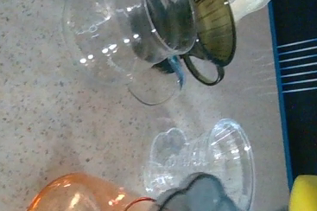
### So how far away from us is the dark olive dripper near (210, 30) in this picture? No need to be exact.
417 mm.

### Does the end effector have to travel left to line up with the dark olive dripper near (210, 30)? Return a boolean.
False

